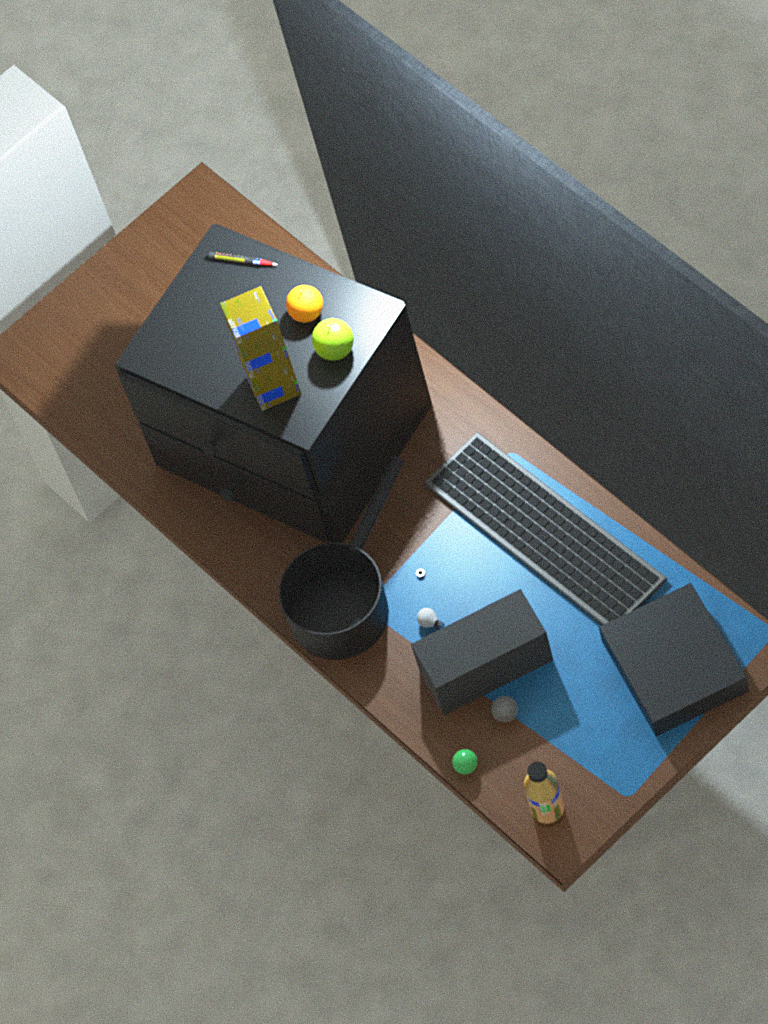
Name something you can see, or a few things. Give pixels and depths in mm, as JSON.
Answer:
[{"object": "marker", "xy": [238, 259], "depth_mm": 5527}, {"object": "keyboard", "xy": [544, 531], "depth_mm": 5535}]

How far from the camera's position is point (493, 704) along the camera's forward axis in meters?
5.37

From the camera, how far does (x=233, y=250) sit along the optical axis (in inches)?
218.54

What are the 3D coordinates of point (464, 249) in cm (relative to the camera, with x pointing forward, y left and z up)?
(606.0, -14.5, 47.4)

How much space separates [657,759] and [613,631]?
0.22 m

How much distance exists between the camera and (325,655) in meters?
5.49

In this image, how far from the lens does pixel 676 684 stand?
5.32m

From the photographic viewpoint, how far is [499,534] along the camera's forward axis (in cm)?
554.5

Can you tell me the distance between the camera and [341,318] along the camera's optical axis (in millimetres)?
5451

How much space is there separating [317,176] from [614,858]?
1.72 meters

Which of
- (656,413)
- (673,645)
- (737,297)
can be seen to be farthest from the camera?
(737,297)

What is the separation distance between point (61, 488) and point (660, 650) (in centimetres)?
179.7

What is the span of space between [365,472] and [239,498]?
22.7 cm

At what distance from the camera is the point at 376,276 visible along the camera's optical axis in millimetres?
6565

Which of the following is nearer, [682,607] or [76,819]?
[682,607]

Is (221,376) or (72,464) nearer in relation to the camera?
(221,376)

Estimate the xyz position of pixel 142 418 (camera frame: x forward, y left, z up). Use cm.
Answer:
(557.6, 40.1, 15.5)

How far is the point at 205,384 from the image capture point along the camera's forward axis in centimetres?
542.8
